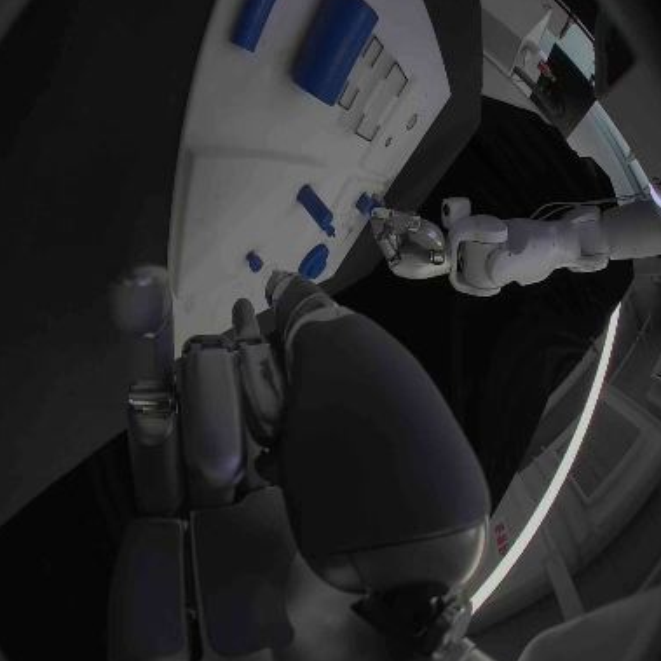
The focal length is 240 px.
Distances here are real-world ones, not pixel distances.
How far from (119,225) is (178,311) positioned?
4.11 inches

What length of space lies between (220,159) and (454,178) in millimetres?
1271

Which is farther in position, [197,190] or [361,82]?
[361,82]

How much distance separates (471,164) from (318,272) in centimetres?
122.1

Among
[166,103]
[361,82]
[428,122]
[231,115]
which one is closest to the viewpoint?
[166,103]

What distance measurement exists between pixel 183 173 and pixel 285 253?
0.163 m

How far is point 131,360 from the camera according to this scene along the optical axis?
0.632 ft

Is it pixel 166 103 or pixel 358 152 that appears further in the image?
pixel 358 152

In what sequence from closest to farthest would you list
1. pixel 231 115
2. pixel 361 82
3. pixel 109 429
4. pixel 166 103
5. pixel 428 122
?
pixel 166 103, pixel 231 115, pixel 361 82, pixel 109 429, pixel 428 122

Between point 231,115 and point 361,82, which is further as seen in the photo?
point 361,82

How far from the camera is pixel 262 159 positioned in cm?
14.9

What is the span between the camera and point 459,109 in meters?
0.360

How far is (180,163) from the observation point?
0.375 feet

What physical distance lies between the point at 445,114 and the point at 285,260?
37.0cm

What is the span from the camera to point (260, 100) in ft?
0.404

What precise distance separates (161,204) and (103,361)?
14.1cm

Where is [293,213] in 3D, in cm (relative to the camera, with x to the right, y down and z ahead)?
(-3.6, -9.6, 22.7)

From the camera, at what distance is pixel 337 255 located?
46.3 cm

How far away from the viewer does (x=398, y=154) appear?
32.0cm

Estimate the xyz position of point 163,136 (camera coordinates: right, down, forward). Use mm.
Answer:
(-96, -94, 98)

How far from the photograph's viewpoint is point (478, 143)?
100.1cm

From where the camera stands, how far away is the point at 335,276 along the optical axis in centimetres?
56.7

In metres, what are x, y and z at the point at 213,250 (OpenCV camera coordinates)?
(-0.094, -0.054, 0.172)
